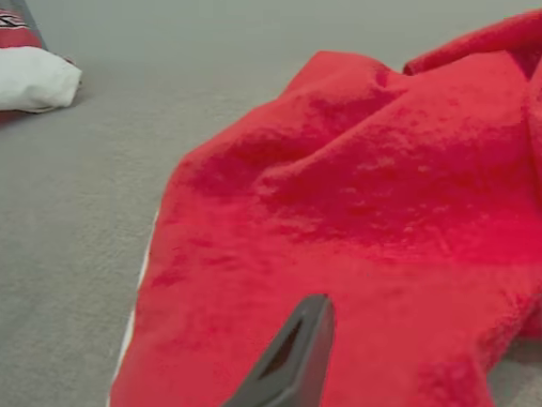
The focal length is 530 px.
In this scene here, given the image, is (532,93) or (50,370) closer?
(532,93)

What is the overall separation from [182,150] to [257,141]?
0.136 m

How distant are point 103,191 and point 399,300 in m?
0.229

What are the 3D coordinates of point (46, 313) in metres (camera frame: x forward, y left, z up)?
(0.273, 0.101, -0.052)

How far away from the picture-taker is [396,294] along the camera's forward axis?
0.601 ft

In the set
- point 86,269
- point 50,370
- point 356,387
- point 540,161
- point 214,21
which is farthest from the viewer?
point 214,21

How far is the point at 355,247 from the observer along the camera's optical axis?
0.231m

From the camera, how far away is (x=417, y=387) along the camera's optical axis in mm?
144

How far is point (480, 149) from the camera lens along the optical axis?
0.203 metres

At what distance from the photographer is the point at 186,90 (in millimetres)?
486

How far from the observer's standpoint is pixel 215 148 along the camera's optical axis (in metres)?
0.258

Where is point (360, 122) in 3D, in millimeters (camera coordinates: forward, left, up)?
(226, -38, 34)

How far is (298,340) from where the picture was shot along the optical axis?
0.095 meters

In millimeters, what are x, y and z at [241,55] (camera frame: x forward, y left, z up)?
(938, 42, 241)

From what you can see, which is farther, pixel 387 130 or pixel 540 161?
pixel 387 130

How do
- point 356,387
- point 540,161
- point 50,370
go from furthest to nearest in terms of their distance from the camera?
point 50,370 → point 540,161 → point 356,387

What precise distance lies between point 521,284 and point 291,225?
0.117 m

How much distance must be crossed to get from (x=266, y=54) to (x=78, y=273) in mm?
687

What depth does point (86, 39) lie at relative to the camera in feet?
3.615

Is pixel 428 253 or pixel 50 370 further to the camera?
pixel 50 370

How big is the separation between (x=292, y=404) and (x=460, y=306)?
0.305ft

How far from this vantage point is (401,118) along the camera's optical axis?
21.6 cm

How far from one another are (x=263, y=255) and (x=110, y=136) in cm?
22.7
